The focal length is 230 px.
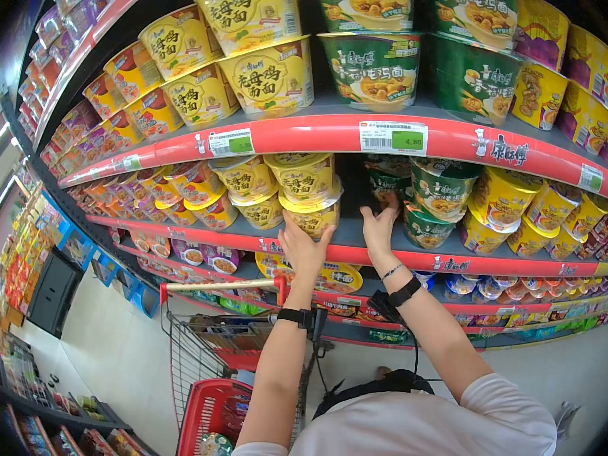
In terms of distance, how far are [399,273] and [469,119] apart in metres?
0.269

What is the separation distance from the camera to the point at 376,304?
407 millimetres

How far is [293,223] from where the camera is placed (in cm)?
49.7

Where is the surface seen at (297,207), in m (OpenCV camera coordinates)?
(-0.014, -0.039, 0.456)

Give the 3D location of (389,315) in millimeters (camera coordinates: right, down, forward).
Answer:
(158, 161, 390)

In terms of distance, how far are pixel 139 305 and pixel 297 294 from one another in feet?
5.616

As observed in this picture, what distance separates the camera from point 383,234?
41.0 cm

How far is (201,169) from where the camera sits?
1.525 ft

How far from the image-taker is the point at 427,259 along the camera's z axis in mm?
443

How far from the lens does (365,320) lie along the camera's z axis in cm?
89.9

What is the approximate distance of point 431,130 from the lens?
0.760 feet

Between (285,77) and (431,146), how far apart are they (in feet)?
0.651

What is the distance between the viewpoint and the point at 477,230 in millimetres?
361

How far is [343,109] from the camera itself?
0.880 feet

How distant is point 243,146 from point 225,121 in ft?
0.228

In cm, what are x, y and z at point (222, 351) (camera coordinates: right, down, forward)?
(-31.8, 47.9, 77.7)
